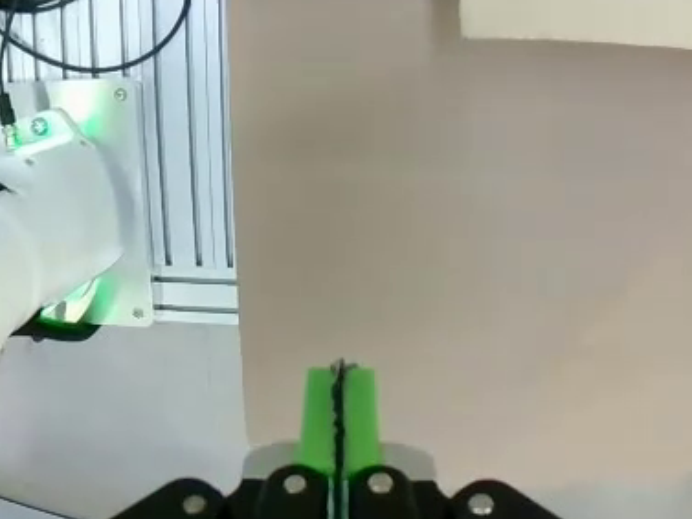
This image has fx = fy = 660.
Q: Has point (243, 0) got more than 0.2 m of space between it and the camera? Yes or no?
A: yes
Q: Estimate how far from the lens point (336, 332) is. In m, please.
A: 0.455
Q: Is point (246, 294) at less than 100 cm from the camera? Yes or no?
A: yes
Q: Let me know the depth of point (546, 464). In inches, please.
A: 19.3
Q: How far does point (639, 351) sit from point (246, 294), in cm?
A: 29.1
